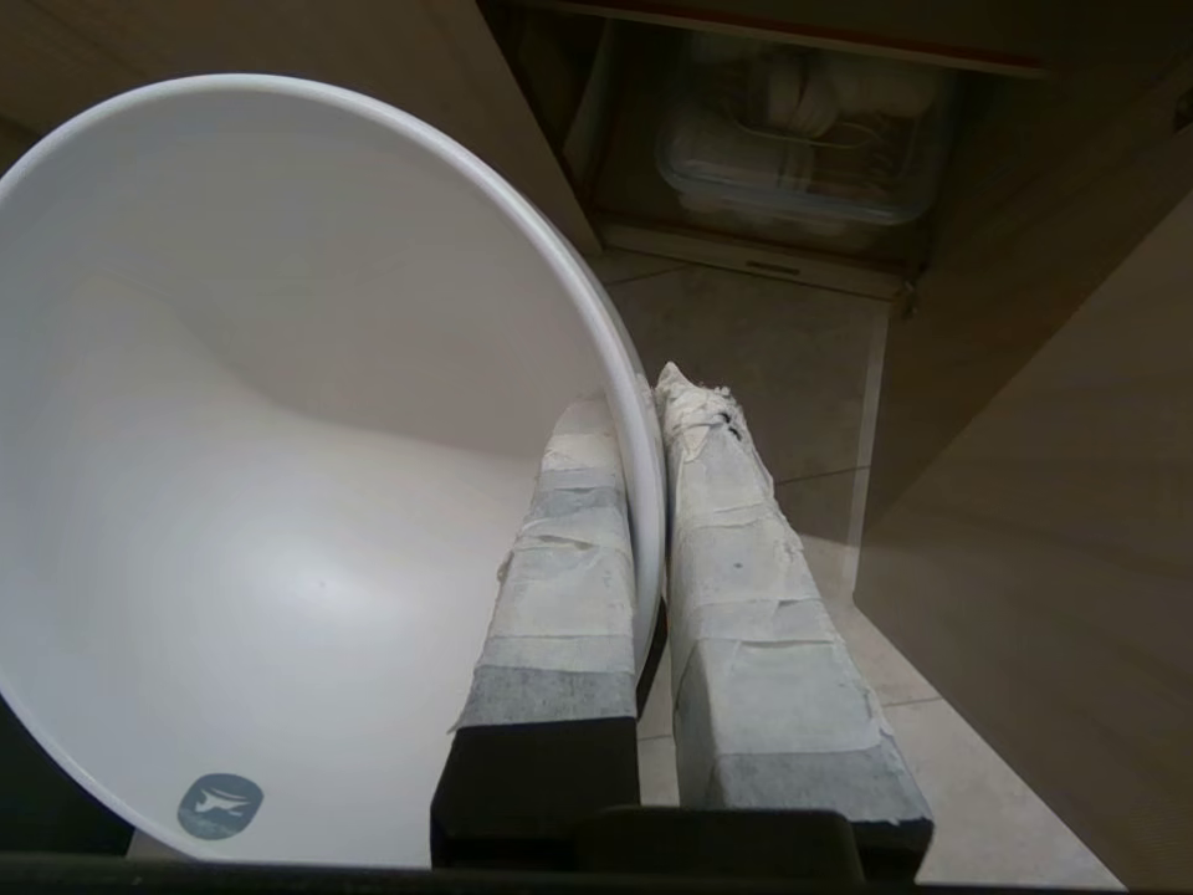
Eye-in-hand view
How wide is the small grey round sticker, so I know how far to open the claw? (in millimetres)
Approx. 12 millimeters.

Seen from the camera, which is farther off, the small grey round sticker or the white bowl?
The white bowl.

